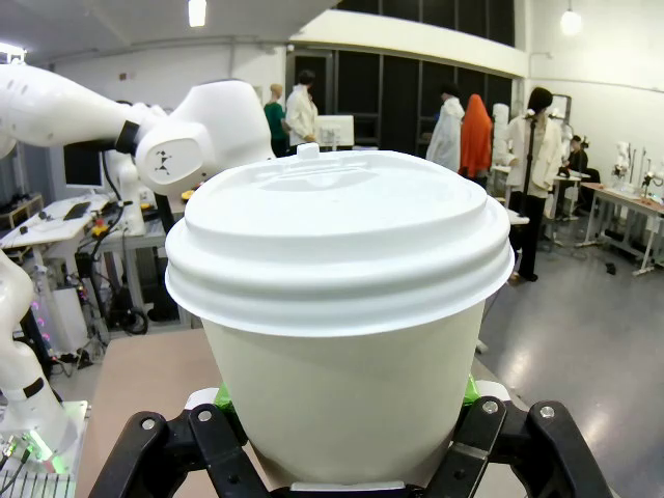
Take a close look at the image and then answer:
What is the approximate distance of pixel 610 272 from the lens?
3.36m

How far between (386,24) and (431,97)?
165.3cm

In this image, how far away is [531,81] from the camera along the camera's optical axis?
6.72m

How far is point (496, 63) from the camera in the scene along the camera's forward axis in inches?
258.39

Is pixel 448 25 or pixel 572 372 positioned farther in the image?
pixel 448 25

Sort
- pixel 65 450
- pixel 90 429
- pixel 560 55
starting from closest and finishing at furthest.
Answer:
1. pixel 90 429
2. pixel 65 450
3. pixel 560 55

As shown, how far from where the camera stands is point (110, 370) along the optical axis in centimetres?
69.7

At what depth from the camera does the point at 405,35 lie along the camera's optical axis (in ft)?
19.46

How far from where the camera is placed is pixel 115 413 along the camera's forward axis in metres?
0.59

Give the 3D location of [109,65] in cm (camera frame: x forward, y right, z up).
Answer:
(486.4, -361.0, 309.9)

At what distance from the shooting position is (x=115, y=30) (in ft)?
12.33

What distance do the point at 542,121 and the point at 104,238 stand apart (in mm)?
3225

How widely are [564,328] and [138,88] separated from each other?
6478 millimetres

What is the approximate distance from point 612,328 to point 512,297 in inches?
36.51

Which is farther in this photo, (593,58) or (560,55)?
(560,55)

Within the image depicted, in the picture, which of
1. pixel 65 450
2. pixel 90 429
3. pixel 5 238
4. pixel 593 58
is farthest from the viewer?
pixel 593 58

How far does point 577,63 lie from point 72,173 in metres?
7.87

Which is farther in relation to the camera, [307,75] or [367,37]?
[367,37]

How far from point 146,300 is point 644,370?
3.27 m

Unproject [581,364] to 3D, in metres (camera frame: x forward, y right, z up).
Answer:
(2.028, 1.631, -0.706)

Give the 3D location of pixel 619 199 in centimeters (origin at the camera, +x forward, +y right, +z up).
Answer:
(337.2, 325.6, 64.2)

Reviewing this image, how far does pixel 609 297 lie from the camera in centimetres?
284.7

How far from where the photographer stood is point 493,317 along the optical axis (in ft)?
8.71
